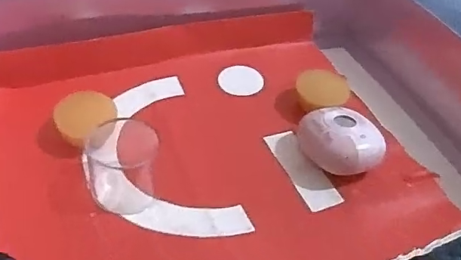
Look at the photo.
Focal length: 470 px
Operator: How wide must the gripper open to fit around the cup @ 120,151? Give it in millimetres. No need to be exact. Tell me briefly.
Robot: About 37 millimetres across.
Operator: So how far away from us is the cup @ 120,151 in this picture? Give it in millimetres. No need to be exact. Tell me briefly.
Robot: That's 235 millimetres.
